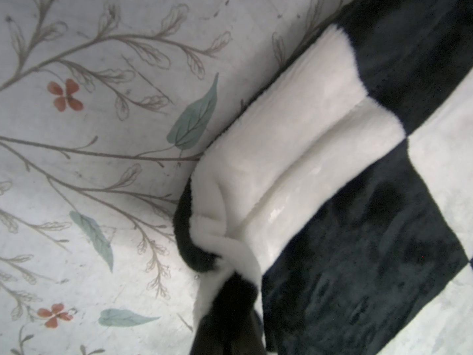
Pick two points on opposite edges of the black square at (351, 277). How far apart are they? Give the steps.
Real span ~ 14.5 cm
Opposite edges: (277, 351), (432, 198)
Span in the image = sqrt((432 - 277)**2 + (351 - 198)**2) = 218 px
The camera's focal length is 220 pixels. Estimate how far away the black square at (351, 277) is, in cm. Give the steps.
Distance = focal length * real span / span in the image = 220 * 14.5 / 218 = 14.6 cm
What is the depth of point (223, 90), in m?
0.102
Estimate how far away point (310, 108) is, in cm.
10.3
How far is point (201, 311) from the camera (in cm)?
8.8
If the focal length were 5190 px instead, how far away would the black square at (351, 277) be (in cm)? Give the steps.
Distance = focal length * real span / span in the image = 5190 * 14.5 / 218 = 345.2 cm
